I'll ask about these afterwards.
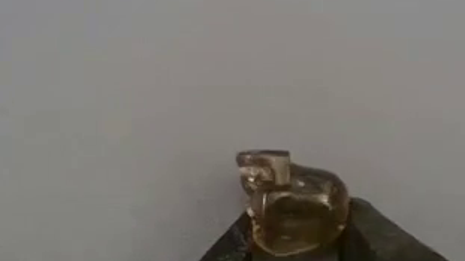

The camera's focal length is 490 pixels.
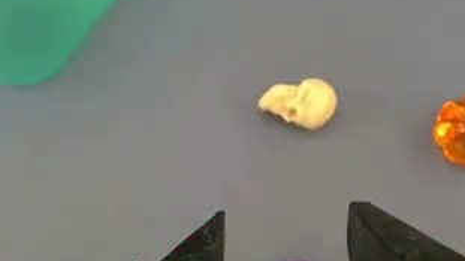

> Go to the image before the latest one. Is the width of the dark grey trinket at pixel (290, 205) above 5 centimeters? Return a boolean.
false
